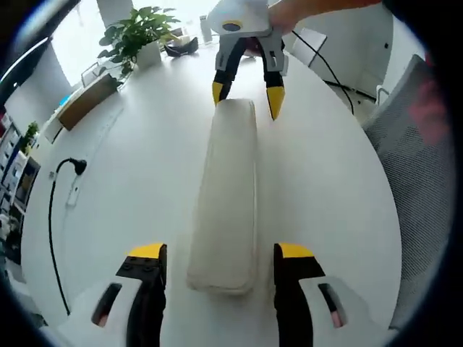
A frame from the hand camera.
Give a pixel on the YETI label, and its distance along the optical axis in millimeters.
I can't spot any YETI label.
Point to the round white table, then give the depth in millimeters.
x=137, y=194, 183 mm
how wide would u say the long cream fabric cutlery case is
Tell me briefly.
roughly 55 mm
